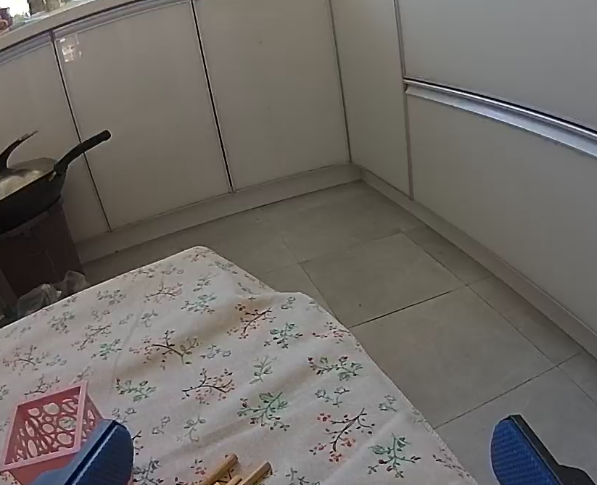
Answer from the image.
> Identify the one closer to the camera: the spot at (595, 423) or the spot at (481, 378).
The spot at (595, 423)
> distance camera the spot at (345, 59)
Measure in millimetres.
1267 millimetres
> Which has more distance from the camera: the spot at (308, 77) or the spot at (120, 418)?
The spot at (308, 77)
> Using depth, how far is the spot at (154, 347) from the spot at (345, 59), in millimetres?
1072 millimetres
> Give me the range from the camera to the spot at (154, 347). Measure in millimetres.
489 millimetres
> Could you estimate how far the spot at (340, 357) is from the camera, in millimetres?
438 millimetres
